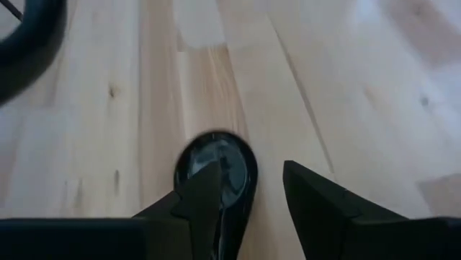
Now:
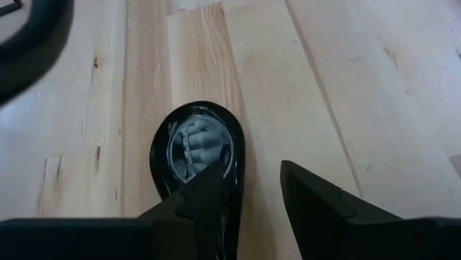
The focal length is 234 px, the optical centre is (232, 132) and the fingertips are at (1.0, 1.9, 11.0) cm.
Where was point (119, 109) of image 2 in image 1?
[135, 137]
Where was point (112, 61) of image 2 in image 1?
[127, 92]
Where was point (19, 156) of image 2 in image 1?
[39, 178]
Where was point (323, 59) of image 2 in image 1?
[315, 97]
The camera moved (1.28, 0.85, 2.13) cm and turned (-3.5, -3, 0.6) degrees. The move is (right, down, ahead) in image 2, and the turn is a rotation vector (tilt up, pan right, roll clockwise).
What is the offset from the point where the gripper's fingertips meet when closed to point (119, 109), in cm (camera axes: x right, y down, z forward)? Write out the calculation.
In image 1: (135, 137)
Lens distortion: small
Corrected for the turn = (135, 137) rotated by (3.5, 3, -0.6) degrees = (149, 124)
Shift in x = 149 − 119 = 30 px
Pixels from centre = 149 − 232 = -83 px
Depth = (focal length × move right − pixels from centre × move ahead) / shift = (234 × 1.28 − (-83) × 2.13) / 30 = (299.52 − (-176.79)) / 30 = 476.31 / 30 = 15.9 cm
Right of the camera = (x − centre x) × depth / focal length = (119 − 232) × 15.9 / 234 = -7.7 cm
Down from the camera = (y − centre y) × depth / focal length = (109 − 132) × 15.9 / 234 = -1.6 cm
From the fingertips = (right, down, depth) − fingertips = (-7.7, -1.6, 15.9) − (1.0, 1.9, 11.0) = (-8.7, -3.5, 4.9) cm
Between the fingers? no
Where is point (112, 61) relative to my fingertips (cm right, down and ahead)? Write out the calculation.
In image 1: (127, 92)
Lens distortion: small
Corrected for the turn = (127, 92) rotated by (3.5, 3, -0.6) degrees = (140, 79)
Shift in x = 140 − 112 = 28 px
Pixels from centre = 140 − 232 = -92 px
Depth = (focal length × move right − pixels from centre × move ahead) / shift = (234 × 1.28 − (-92) × 2.13) / 28 = (299.52 − (-195.96)) / 28 = 495.48 / 28 = 17.7 cm
Right of the camera = (x − centre x) × depth / focal length = (112 − 232) × 17.7 / 234 = -9.1 cm
Down from the camera = (y − centre y) × depth / focal length = (61 − 132) × 17.7 / 234 = -5.4 cm
From the fingertips = (right, down, depth) − fingertips = (-9.1, -5.4, 17.7) − (1.0, 1.9, 11.0) = (-10.1, -7.3, 6.7) cm
Between the fingers? no
